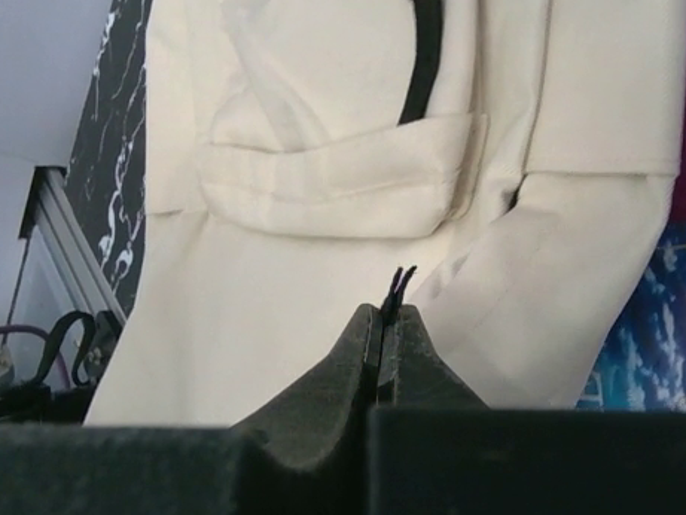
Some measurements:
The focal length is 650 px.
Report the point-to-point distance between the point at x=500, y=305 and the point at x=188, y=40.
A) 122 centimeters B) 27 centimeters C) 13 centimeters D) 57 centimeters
B
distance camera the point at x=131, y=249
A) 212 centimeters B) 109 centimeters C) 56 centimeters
C
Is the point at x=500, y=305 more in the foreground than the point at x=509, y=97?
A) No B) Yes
B
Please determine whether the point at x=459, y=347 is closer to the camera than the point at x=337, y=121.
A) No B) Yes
B
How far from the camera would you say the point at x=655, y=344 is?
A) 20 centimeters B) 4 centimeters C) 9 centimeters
A
